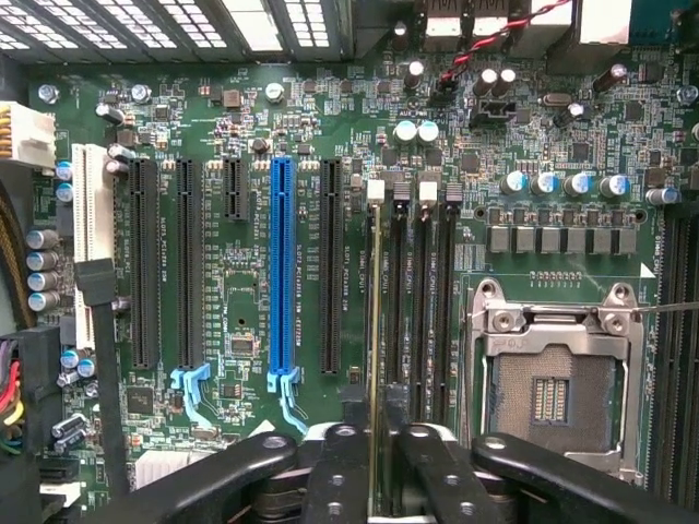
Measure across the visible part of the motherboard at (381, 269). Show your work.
Real size ≈ 26.6 cm
Edge pixels: (55, 283), (662, 258)
Size in pixels = √((662 − 55)² + (283 − 258)²) = 608 px
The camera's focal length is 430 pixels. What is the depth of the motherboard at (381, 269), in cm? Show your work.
Distance from the camera = focal length × real size / size in pixels = 430 × 26.6 / 608 = 18.8 cm
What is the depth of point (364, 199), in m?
0.185
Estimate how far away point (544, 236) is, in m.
0.177
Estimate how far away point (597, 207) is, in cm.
18.0
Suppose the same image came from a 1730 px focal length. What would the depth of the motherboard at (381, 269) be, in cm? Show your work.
Distance from the camera = focal length × real size / size in pixels = 1730 × 26.6 / 608 = 75.7 cm
